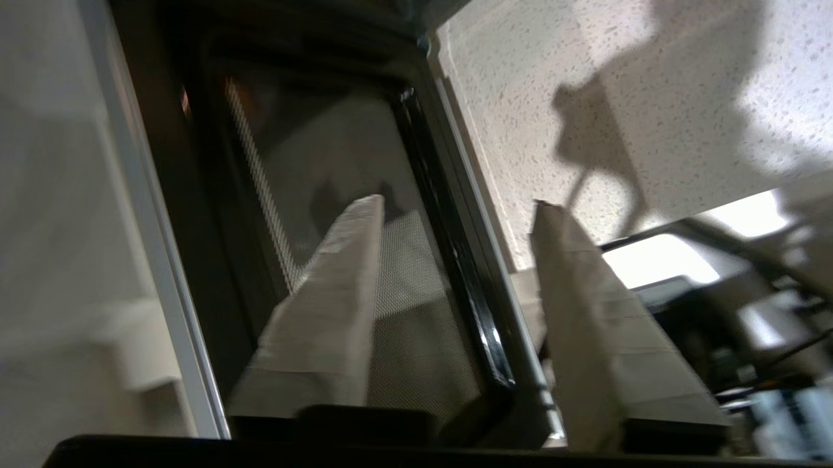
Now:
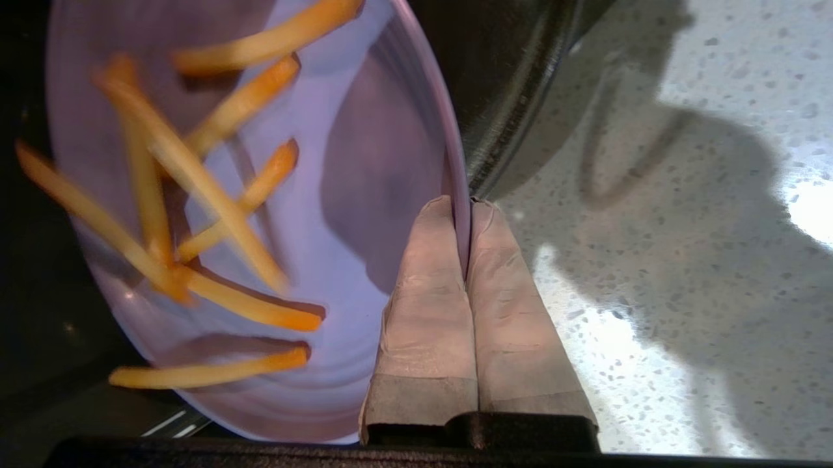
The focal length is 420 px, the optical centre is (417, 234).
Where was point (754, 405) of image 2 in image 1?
[691, 72]
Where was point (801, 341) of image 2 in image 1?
[730, 22]
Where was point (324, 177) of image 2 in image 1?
out of view
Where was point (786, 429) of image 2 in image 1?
[703, 87]
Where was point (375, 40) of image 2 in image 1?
out of view
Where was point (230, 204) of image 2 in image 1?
out of view
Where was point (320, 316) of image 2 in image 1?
out of view
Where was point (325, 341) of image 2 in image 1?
out of view
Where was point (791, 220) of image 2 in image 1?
out of view
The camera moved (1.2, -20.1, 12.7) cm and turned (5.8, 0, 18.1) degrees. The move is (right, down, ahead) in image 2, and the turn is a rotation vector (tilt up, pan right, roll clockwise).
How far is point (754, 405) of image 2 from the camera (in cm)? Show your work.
Match in image 1: (691, 72)
Lens distortion: small
With the camera's turn undone = (691, 72) rotated by (-5.8, 0, -18.1) degrees = (625, 46)
Shift in y = 46 - 405 = -359 px
Pixels from centre = 46 - 234 = -188 px
Depth = (focal length * move down - pixels from centre * move ahead) / shift = (420 * (-20.1) - (-188) * 12.7) / (-359) = (-8442 - (-2387.6)) / (-359) = -6054.4 / (-359) = 16.9 cm
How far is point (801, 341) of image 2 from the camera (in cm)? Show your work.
Match in image 1: (730, 22)
Lens distortion: small
With the camera's turn undone = (730, 22) rotated by (-5.8, 0, -18.1) degrees = (643, -8)
Shift in y = -8 - 341 = -349 px
Pixels from centre = -8 - 234 = -242 px
Depth = (focal length * move down - pixels from centre * move ahead) / shift = (420 * (-20.1) - (-242) * 12.7) / (-349) = (-8442 - (-3073.4)) / (-349) = -5368.6 / (-349) = 15.4 cm
